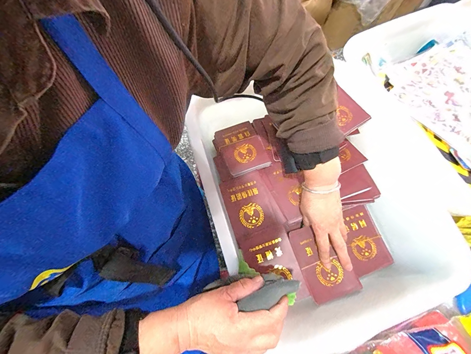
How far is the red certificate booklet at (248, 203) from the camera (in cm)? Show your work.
Opposite edges: (240, 175), (260, 232)
True size ≈ 11.6 cm
Size in pixels = √((260 − 240)² + (232 − 175)²) = 60 px
Focal length ≈ 230 px
Depth = focal length × true size / size in pixels = 230 × 11.6 / 60 = 44.5 cm
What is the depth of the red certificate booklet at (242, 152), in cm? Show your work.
Opposite edges: (230, 126), (251, 171)
True size ≈ 10.5 cm
Size in pixels = √((251 − 230)² + (171 − 126)²) = 50 px
Depth = focal length × true size / size in pixels = 230 × 10.5 / 50 = 48.3 cm
